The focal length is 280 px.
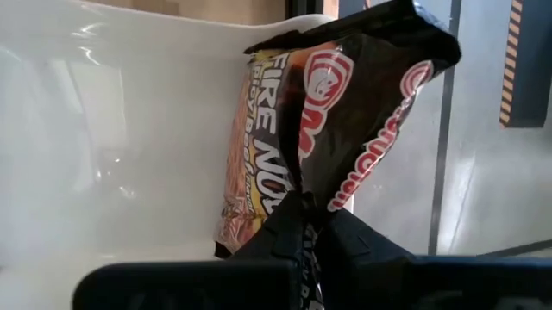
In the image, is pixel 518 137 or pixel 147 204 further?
pixel 518 137

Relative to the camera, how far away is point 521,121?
179.5 centimetres

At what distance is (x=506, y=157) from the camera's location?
5.819 feet

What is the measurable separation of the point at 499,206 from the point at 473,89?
81.2 cm

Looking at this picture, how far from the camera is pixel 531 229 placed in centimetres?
198.5

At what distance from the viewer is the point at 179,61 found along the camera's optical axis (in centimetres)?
17.3

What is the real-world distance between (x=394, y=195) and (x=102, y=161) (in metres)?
1.447

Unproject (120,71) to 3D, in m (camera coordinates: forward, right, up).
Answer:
(0.161, -0.093, 0.050)

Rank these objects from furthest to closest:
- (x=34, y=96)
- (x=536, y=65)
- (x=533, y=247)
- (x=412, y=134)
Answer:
1. (x=533, y=247)
2. (x=536, y=65)
3. (x=412, y=134)
4. (x=34, y=96)

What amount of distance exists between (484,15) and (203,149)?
77.46 inches

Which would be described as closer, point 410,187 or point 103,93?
point 103,93

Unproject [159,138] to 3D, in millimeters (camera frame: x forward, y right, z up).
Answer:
(173, -74, 11)

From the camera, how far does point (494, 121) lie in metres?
1.686

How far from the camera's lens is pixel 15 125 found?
14.4cm

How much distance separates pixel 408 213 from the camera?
4.852ft

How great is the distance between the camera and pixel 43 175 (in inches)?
5.95

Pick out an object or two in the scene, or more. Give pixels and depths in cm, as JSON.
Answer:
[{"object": "dark Maruchan packet", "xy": [345, 103], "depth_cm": 8.7}, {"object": "white tub walls", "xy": [130, 129], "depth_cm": 16.6}]

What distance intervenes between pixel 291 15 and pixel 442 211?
67.66 inches
